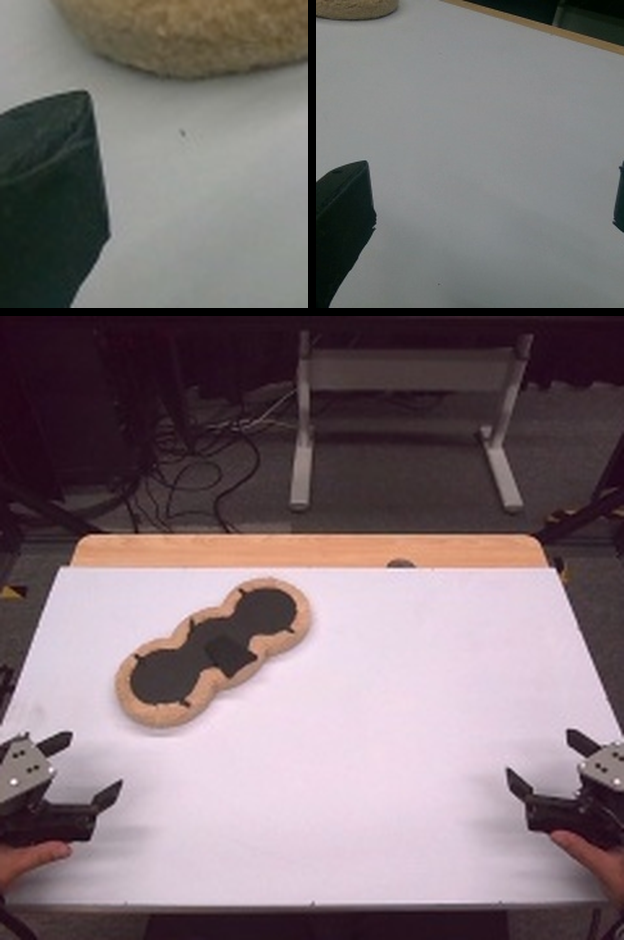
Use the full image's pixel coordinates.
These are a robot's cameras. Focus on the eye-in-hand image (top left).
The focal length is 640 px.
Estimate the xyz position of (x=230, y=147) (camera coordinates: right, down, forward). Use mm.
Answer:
(21, -2, 179)

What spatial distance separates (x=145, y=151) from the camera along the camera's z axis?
0.618 feet

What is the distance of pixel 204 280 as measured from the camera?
15.6 centimetres

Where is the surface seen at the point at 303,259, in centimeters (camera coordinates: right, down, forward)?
(3.5, 2.5, 14.9)

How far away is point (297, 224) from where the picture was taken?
156 mm

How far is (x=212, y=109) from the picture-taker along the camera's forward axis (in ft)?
0.62

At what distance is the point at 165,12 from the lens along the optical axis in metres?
0.18

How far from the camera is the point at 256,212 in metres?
0.16

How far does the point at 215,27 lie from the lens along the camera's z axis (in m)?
0.18

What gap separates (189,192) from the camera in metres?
0.17

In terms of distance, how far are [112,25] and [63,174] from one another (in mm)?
111

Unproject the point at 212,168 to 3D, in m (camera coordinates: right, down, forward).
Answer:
(0.016, 0.004, 0.176)

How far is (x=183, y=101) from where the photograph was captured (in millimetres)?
196
